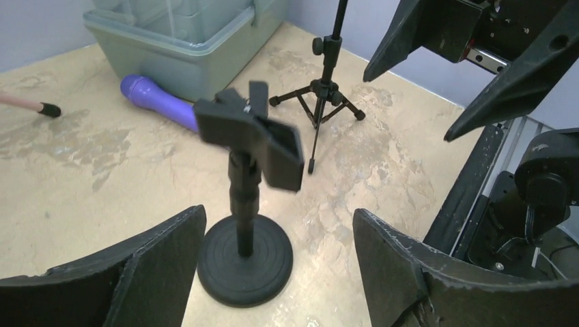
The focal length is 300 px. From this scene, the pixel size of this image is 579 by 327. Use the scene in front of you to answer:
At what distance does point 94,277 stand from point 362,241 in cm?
9.9

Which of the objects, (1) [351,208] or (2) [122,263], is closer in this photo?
(2) [122,263]

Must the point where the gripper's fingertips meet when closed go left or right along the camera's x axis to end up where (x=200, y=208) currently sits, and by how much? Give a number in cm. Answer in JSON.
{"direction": "left", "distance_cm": 3.7}

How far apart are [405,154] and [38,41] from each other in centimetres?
67.4

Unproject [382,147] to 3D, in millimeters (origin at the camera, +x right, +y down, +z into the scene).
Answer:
(148, -29, 490)

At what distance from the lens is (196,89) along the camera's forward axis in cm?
47.1

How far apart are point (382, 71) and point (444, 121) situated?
0.366 metres

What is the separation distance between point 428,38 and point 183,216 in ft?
0.860

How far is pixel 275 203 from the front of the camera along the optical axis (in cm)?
39.8

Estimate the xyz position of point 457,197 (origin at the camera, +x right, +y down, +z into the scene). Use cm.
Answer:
(24.9, 4.9, 44.3)

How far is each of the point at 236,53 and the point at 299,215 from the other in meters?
0.309

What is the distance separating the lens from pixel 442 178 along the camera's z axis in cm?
46.0

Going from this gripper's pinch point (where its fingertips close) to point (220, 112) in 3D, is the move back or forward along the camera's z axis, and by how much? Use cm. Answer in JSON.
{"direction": "forward", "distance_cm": 2.0}

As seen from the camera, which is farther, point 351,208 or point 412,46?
point 351,208

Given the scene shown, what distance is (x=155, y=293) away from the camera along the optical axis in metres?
0.095

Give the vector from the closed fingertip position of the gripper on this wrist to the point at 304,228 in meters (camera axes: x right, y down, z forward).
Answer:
(0.021, 0.057, 0.230)

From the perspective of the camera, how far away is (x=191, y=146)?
1.460 ft

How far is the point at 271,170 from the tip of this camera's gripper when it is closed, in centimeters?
2.5

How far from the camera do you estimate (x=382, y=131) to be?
51.6cm

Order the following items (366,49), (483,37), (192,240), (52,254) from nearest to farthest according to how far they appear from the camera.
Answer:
(192,240) → (483,37) → (52,254) → (366,49)

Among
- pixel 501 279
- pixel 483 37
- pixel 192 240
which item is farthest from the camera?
pixel 483 37

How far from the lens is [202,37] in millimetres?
407

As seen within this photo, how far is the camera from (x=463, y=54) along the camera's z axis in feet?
0.837

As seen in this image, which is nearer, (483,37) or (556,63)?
(556,63)

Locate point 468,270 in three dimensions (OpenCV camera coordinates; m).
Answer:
(0.044, 0.027, 0.074)

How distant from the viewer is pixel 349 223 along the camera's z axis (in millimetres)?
391

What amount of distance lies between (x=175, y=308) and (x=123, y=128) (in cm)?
42.0
